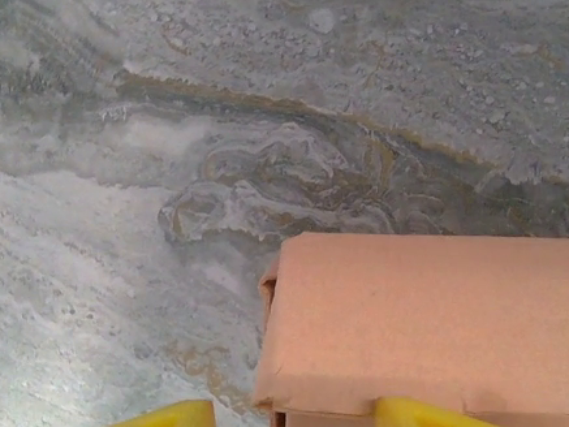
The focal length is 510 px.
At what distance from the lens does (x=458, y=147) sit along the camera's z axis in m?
0.213

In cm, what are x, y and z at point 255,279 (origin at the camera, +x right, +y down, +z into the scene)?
(-1.2, 2.8, 21.7)

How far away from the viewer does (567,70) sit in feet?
0.690

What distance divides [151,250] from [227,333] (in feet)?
0.158

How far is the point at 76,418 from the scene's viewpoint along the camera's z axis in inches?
8.70

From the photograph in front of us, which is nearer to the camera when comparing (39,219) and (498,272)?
(498,272)

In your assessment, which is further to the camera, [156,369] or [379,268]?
[156,369]

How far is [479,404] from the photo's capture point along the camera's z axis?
9.6 centimetres

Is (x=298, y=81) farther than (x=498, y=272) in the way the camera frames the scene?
Yes

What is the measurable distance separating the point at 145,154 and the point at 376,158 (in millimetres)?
98

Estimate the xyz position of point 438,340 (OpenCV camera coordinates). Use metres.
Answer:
(0.032, 0.027, 0.106)

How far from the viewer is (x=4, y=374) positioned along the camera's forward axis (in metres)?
0.223

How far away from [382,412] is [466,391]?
2.2 cm

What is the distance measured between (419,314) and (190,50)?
15.7cm

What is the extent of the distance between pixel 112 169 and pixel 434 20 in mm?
149

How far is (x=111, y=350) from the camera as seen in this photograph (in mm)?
220

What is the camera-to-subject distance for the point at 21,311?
0.222 meters

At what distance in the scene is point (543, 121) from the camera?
0.211 m

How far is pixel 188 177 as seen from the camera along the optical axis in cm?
21.9

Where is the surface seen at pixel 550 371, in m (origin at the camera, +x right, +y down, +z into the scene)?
(0.053, 0.032, 0.100)

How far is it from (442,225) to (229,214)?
8.9cm
